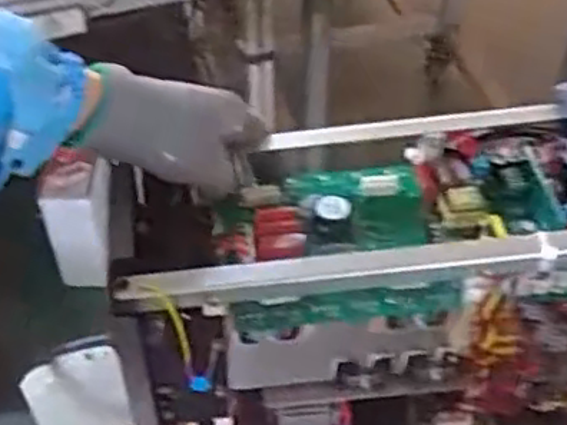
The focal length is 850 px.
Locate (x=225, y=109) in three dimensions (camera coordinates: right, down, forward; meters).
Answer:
(-0.037, -0.066, 0.542)

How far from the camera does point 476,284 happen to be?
20.10 inches

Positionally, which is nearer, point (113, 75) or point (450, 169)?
point (113, 75)

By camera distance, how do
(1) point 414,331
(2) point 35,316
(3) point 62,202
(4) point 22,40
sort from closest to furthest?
(4) point 22,40
(1) point 414,331
(3) point 62,202
(2) point 35,316

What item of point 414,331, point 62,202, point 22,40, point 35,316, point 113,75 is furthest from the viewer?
point 35,316

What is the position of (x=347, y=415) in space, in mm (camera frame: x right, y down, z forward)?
(47, 152, 645)

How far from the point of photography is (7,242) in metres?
1.784

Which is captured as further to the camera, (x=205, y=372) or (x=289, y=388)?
(x=289, y=388)

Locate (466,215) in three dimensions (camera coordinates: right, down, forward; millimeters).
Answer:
(116, 2, 565)

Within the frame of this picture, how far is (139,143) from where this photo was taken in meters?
0.510

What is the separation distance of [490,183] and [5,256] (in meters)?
1.399

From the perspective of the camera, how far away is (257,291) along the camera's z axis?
495mm

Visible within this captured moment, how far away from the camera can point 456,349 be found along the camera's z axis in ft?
1.891

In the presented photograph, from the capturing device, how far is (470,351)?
0.568 m

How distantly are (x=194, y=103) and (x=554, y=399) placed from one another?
0.347m

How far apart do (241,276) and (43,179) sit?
3.819ft

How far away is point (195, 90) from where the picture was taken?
539 mm

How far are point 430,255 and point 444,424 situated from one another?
7.64 inches

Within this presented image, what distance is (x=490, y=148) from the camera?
1.963ft

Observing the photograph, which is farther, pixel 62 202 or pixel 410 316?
pixel 62 202

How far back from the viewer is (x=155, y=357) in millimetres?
555

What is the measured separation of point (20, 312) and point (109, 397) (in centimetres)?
110.9
